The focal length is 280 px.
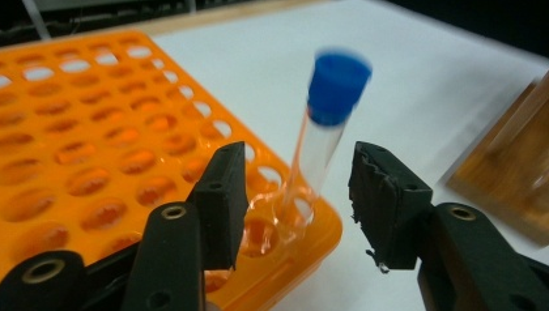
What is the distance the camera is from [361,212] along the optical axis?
0.095 metres

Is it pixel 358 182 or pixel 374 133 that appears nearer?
pixel 358 182

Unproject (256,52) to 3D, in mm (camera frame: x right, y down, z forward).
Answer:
(-21, -124, 343)

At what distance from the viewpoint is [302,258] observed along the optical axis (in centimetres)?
11.5

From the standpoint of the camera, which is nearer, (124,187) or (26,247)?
(26,247)

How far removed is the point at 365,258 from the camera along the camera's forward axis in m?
0.169

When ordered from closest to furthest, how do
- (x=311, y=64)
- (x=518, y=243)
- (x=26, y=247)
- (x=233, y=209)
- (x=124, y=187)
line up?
(x=233, y=209) < (x=26, y=247) < (x=124, y=187) < (x=518, y=243) < (x=311, y=64)

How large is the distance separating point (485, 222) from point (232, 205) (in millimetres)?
61

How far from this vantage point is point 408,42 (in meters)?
0.418

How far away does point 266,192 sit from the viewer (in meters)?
0.137

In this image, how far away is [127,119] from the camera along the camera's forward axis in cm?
16.2

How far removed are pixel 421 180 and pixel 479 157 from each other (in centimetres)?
18.9

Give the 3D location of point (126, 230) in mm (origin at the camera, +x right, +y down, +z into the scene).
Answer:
(-60, 31, 115)

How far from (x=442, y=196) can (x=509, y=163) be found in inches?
2.52

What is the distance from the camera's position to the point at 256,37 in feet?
1.233

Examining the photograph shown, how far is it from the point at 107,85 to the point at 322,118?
16.1cm

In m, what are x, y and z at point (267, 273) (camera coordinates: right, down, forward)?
(-0.003, 0.045, 0.108)

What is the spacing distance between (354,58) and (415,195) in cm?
4.2

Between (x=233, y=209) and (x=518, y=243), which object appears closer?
(x=233, y=209)

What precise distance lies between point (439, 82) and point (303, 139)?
31.6 centimetres

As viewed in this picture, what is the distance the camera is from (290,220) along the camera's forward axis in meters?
0.123

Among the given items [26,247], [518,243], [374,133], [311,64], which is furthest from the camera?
[311,64]

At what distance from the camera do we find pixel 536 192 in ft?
0.647
